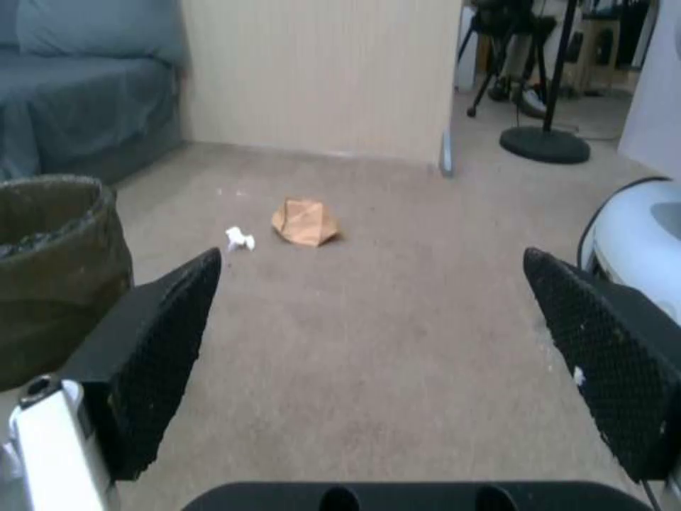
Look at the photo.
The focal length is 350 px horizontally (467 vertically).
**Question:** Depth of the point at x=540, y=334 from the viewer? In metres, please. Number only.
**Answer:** 0.675

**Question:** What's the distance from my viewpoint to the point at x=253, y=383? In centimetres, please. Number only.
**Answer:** 58.1

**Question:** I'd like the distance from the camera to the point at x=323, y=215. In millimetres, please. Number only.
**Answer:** 1015

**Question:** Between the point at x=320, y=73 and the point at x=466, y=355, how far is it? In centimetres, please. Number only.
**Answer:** 116.4

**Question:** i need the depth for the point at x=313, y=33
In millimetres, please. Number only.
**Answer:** 1425

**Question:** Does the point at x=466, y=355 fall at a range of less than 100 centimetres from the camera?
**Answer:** Yes.

